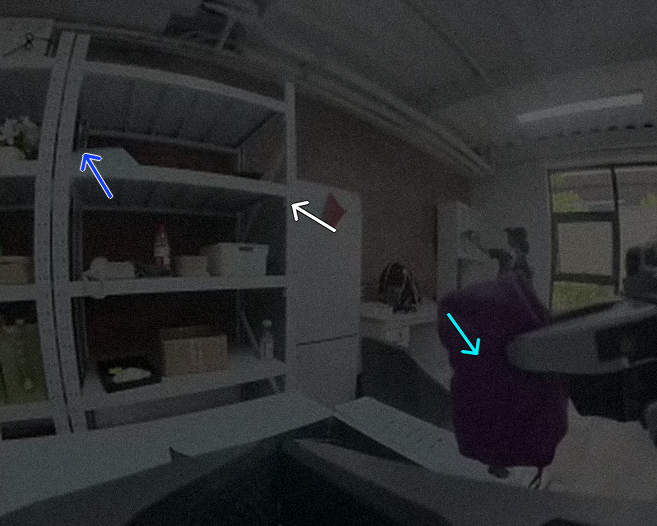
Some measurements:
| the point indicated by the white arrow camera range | 137.6cm. |
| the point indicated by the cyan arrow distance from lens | 20.1cm. |
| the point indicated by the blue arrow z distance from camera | 80.1cm. |
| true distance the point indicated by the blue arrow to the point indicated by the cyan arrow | 121.5cm. |
